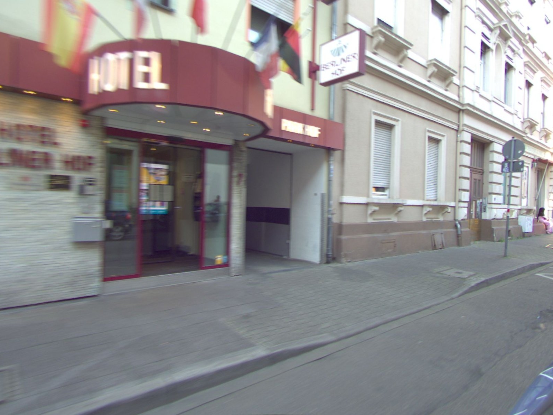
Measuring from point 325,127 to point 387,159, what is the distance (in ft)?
9.72

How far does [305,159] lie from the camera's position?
325 inches

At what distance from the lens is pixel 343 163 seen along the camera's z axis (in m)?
8.08

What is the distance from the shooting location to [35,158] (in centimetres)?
426

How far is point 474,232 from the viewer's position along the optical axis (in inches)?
528

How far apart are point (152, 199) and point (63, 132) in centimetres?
220

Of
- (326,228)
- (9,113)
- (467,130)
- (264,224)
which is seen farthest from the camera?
(467,130)

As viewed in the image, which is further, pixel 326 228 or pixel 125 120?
pixel 326 228

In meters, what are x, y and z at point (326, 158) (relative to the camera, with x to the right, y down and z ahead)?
(1.15, -1.06, 7.78)

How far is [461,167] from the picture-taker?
11.9 metres

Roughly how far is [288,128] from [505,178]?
12.8 meters

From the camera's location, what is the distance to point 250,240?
9856 millimetres

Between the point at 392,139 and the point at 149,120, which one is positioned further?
the point at 392,139

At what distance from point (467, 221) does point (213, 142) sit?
1012 cm

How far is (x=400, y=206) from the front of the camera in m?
9.36

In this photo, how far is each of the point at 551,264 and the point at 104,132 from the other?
36.8 feet

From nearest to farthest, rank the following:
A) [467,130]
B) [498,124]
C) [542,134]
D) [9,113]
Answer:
1. [9,113]
2. [467,130]
3. [498,124]
4. [542,134]

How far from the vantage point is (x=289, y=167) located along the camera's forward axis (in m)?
8.69

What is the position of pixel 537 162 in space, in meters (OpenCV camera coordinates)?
(13.40, -2.24, 17.64)

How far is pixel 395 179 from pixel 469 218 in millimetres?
4660

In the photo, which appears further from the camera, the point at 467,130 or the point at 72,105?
the point at 467,130

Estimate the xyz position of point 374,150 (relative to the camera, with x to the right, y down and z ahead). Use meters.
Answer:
(2.56, -1.42, 8.93)

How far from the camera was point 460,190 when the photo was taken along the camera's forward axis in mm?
11938
